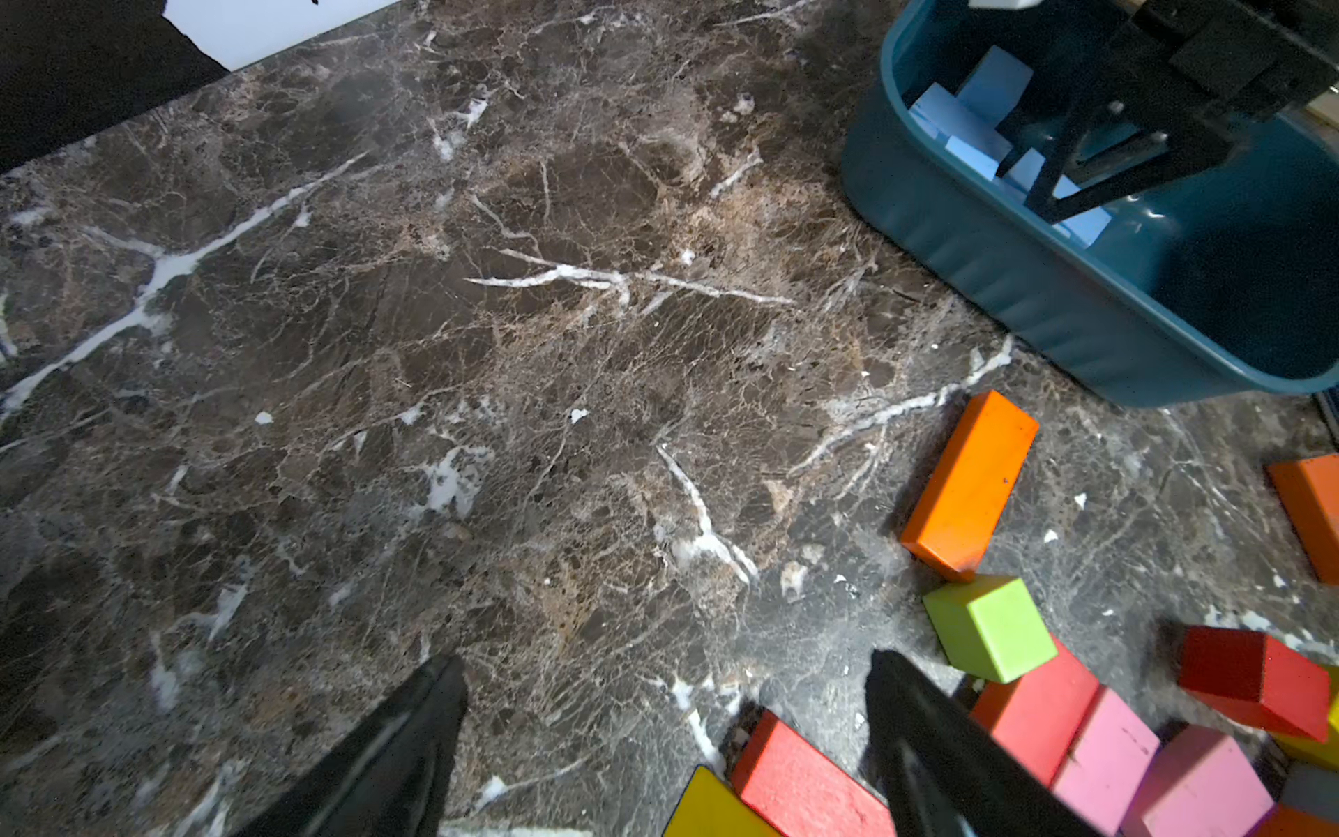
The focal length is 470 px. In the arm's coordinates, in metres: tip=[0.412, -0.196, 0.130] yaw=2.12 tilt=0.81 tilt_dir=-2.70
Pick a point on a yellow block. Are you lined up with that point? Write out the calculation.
Yellow block: pixel (713, 800)
Going straight down, the gripper lands at: (630, 623)
Error right in the picture ≈ 0.031 m
Error up in the picture ≈ -0.058 m
Picture right, in the arm's axes = (cos(yaw), sin(yaw)) = (cos(2.12), sin(2.12)) = (-0.522, 0.853)
Picture up, in the arm's axes = (-sin(yaw), cos(yaw)) = (-0.853, -0.522)
Move = error right * picture right + error up * picture up = 0.031 * (-0.522, 0.853) + (-0.058) * (-0.853, -0.522) = (0.033, 0.057) m
Target = tip + move = (0.412, -0.196) + (0.033, 0.057) = (0.445, -0.139) m
Distance to move = sqrt(0.033^2 + 0.057^2) = 0.066 m
Lined up (within 0.02 m)? 0.066 >= 0.02, so no
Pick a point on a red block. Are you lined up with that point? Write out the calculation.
Red block: pixel (792, 786)
Going straight down, the gripper lands at: (630, 623)
Error right in the picture ≈ 0.061 m
Error up in the picture ≈ -0.053 m
Picture right, in the arm's axes = (cos(yaw), sin(yaw)) = (cos(2.12), sin(2.12)) = (-0.522, 0.853)
Picture up, in the arm's axes = (-sin(yaw), cos(yaw)) = (-0.853, -0.522)
Move = error right * picture right + error up * picture up = 0.061 * (-0.522, 0.853) + (-0.053) * (-0.853, -0.522) = (0.013, 0.080) m
Target = tip + move = (0.412, -0.196) + (0.013, 0.080) = (0.425, -0.116) m
Distance to move = sqrt(0.013^2 + 0.080^2) = 0.081 m
Lined up (within 0.02 m)? 0.081 >= 0.02, so no
